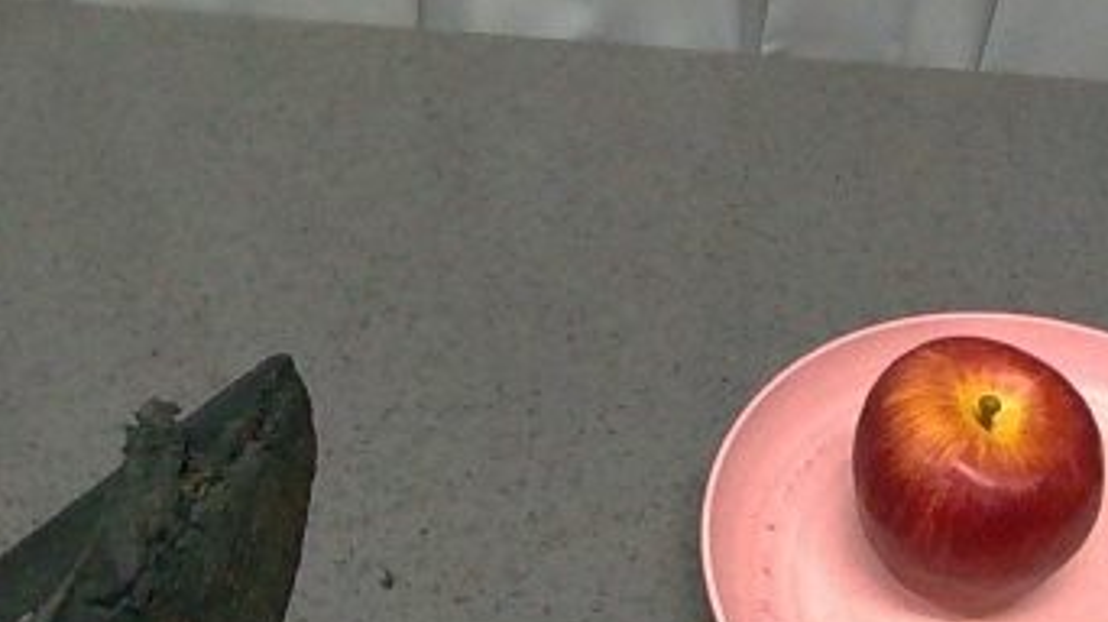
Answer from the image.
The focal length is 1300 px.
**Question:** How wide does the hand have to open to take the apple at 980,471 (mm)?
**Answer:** 81

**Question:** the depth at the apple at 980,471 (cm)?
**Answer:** 38.7

